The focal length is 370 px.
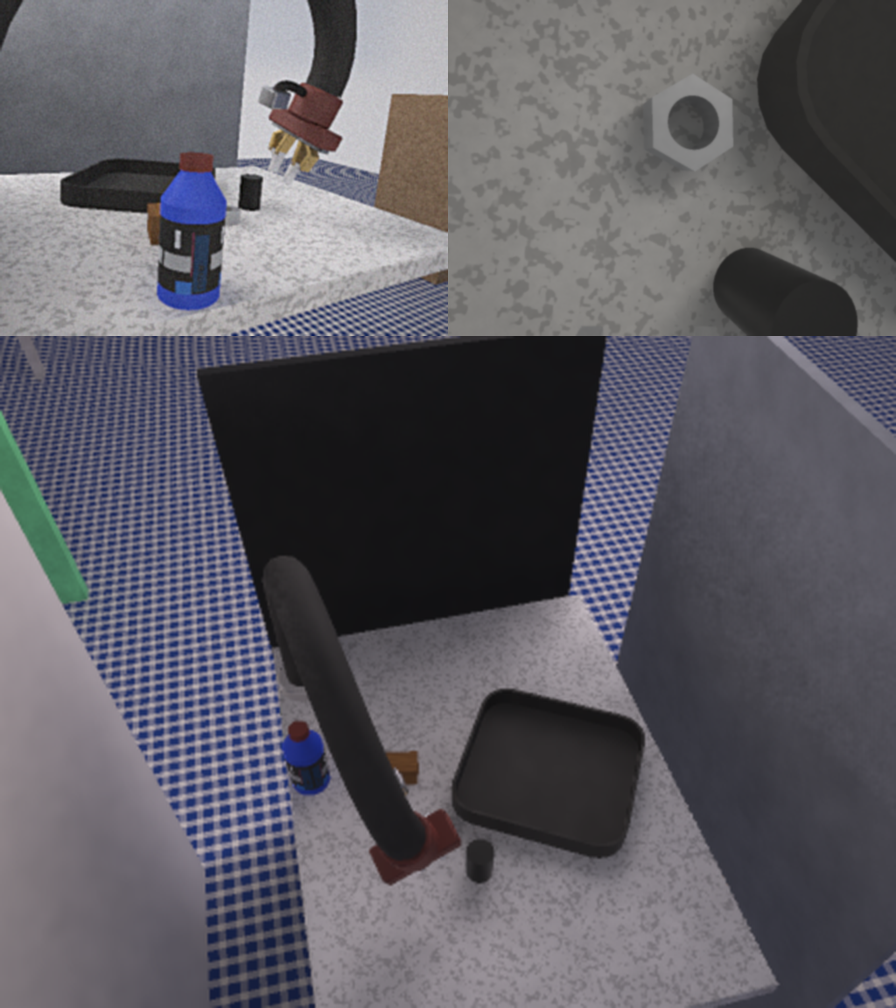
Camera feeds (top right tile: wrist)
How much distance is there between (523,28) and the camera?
0.17m

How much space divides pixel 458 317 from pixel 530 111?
0.10 metres

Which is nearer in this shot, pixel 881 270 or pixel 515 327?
pixel 515 327

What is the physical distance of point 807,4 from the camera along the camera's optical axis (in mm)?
185

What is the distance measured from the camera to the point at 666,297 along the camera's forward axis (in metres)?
0.18

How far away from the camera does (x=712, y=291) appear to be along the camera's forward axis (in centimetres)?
19.2

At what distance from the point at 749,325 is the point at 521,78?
0.15m

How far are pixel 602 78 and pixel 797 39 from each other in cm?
9.2

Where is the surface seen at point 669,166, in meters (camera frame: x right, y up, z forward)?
(-0.001, 0.001, 0.185)

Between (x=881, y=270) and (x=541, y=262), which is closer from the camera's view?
(x=541, y=262)

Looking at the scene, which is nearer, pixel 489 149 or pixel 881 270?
pixel 489 149

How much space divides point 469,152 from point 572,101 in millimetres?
50

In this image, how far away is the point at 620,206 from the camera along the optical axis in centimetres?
17.8

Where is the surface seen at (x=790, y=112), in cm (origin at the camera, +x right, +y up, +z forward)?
(5.7, 2.7, 17.5)

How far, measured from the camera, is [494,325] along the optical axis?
0.16 metres

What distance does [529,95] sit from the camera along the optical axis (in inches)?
6.54

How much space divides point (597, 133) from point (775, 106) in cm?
9.0

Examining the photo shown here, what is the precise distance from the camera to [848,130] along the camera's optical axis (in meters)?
0.21

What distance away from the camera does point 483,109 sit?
0.16m

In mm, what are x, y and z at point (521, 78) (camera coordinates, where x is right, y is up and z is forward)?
(-68, 40, 165)

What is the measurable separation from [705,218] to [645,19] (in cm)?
10.4
